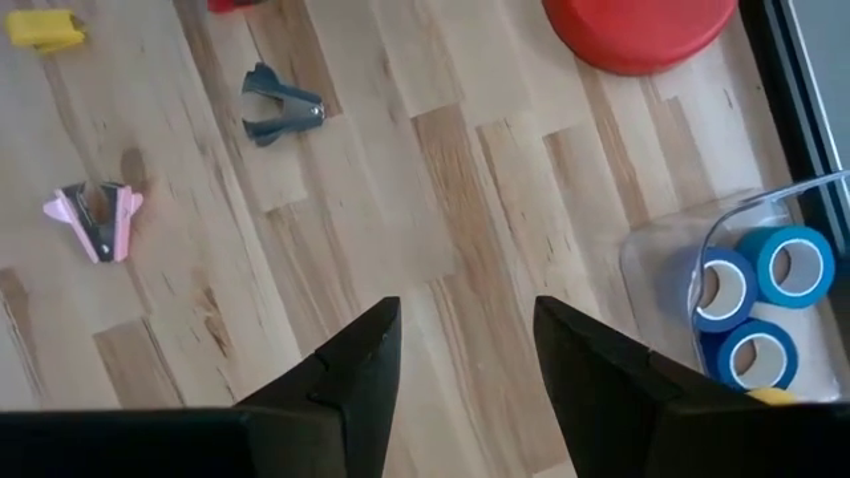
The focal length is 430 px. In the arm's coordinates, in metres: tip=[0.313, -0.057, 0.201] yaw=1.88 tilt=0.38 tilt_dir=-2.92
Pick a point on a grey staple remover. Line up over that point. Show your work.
Grey staple remover: pixel (288, 108)
Where the gripper would land: (436, 270)
Gap right in the picture ~ -0.104 m
Gap up in the picture ~ 0.112 m
Picture right, in the arm's axes = (cos(yaw), sin(yaw)) = (cos(1.88), sin(1.88)) = (-0.304, 0.953)
Picture up, in the arm's axes = (-sin(yaw), cos(yaw)) = (-0.953, -0.304)
Move = gap right * picture right + gap up * picture up = -0.104 * (-0.304, 0.953) + 0.112 * (-0.953, -0.304) = (-0.075, -0.133) m
Target = tip + move = (0.313, -0.057) + (-0.075, -0.133) = (0.238, -0.190) m
Length of the move = sqrt((-0.075)**2 + (-0.133)**2) = 0.153 m
Lined up before moving (within 0.02 m)? 0.153 >= 0.02, so no
